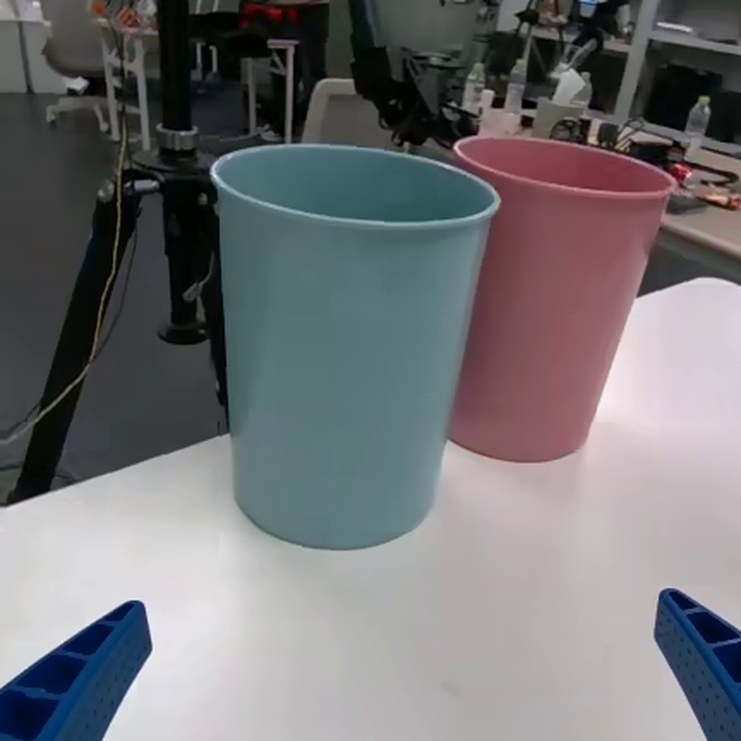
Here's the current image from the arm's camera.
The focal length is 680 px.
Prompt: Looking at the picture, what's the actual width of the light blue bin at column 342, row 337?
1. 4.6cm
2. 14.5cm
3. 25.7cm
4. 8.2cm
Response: 2. 14.5cm

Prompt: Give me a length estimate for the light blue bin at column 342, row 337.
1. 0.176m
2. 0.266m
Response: 2. 0.266m

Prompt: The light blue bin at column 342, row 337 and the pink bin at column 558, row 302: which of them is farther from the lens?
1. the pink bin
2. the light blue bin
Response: 1. the pink bin

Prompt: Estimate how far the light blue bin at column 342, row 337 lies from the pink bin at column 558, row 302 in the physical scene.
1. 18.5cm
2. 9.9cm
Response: 1. 18.5cm

